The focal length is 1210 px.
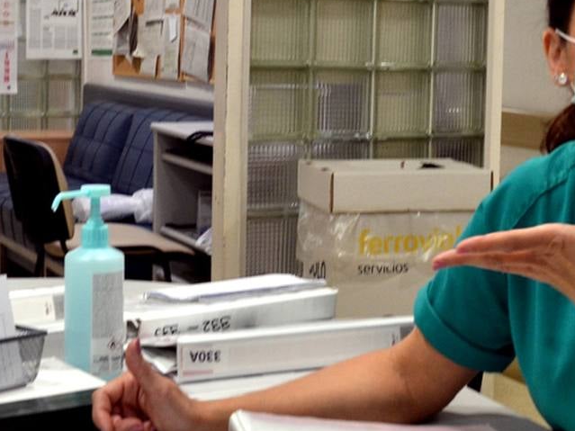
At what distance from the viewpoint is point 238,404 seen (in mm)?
1488

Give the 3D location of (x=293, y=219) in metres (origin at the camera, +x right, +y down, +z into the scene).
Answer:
(0.02, 0.01, 3.78)

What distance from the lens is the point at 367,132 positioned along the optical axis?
12.7 ft

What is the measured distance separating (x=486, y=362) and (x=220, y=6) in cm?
225

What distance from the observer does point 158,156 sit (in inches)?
207

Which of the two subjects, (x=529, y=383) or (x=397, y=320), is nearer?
(x=529, y=383)

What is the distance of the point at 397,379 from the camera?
151 cm

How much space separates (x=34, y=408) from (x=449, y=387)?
51cm

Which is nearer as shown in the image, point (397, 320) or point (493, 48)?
point (397, 320)

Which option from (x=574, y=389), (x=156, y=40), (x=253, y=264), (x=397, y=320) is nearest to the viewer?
(x=574, y=389)

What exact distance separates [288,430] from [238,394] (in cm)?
25

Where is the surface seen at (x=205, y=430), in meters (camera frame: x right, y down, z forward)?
(-0.10, 0.26, 1.47)

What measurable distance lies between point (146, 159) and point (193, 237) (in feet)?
4.83

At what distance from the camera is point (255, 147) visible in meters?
3.68

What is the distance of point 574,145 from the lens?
4.81 ft

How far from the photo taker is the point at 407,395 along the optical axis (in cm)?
150

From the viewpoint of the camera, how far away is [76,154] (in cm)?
744

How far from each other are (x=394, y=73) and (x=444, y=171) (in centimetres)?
51

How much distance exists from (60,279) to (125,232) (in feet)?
9.50

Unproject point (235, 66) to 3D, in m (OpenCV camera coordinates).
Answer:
(-0.15, -0.44, 3.57)

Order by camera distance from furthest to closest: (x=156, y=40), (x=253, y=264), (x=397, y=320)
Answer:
(x=156, y=40) > (x=253, y=264) > (x=397, y=320)

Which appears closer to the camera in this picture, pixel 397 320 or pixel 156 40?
pixel 397 320

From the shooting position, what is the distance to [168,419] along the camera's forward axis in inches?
56.9
